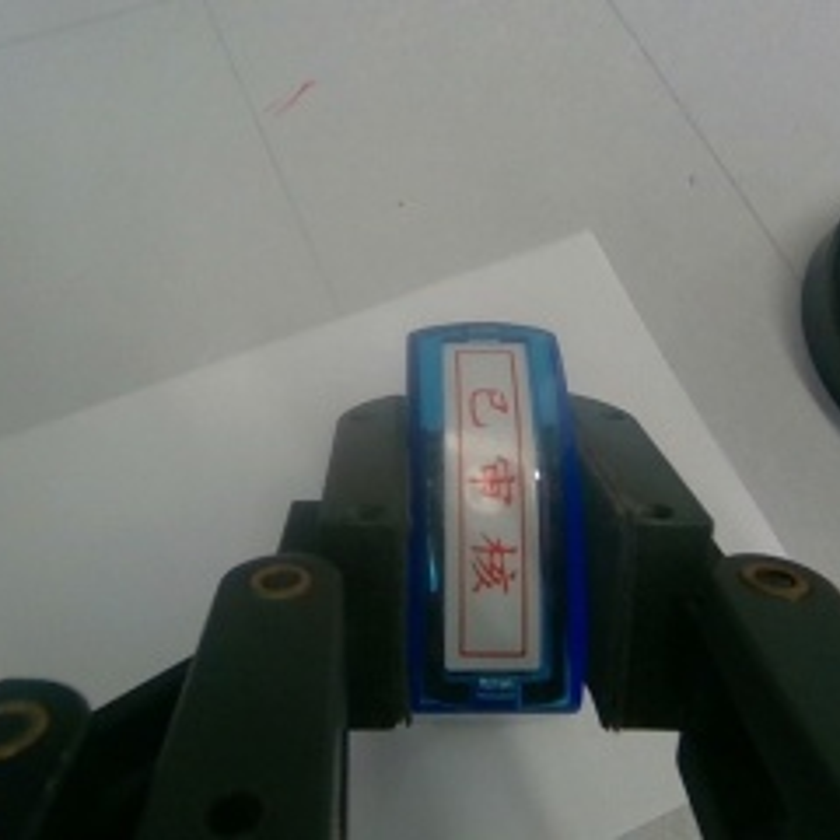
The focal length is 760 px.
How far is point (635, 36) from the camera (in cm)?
18.1
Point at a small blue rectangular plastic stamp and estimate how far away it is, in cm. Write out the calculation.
Location: (498, 638)
Endpoints: (497, 323), (497, 708)
Apparent size = 708 − 323 = 385 px
Physical size ≈ 4.3 cm
Depth = focal length × physical size ÷ apparent size = 760 × 4.3 ÷ 385 = 8.5 cm
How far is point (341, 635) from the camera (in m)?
0.063
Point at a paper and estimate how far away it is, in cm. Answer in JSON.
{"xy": [71, 533], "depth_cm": 13.7}
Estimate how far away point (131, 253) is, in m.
0.158
